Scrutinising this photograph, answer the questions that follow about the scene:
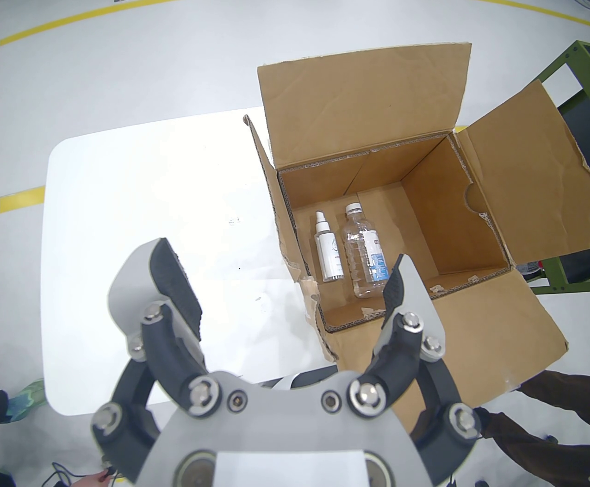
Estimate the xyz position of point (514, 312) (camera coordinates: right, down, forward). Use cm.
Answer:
(28.6, 8.9, 27.7)

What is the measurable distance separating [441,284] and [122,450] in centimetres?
42.1

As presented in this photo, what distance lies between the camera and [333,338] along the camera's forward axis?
0.883ft

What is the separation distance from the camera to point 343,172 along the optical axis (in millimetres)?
382

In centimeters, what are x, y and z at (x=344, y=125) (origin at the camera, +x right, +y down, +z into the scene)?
(6.8, -16.4, 30.7)

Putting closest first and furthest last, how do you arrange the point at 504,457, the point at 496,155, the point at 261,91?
1. the point at 261,91
2. the point at 496,155
3. the point at 504,457

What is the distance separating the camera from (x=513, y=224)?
313 millimetres

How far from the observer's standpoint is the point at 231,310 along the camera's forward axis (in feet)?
1.379

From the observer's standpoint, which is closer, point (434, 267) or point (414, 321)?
point (414, 321)

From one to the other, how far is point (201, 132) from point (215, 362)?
495 mm

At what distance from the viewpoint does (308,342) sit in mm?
420

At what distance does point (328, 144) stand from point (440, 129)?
19.3 centimetres

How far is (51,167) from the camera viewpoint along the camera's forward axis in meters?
0.448

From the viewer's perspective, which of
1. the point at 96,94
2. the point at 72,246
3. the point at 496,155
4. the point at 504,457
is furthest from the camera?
the point at 96,94

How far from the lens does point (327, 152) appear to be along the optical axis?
1.069ft

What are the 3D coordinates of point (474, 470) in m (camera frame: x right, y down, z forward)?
(0.853, 1.071, 0.919)

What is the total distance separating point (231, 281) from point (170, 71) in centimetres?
152.2

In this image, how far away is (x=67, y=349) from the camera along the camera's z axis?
37.5cm

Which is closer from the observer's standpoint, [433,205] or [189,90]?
[433,205]

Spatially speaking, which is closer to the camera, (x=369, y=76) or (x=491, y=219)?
(x=369, y=76)

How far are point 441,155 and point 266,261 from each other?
1.223 feet

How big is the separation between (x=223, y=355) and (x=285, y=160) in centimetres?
35.8

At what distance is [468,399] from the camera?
223 millimetres
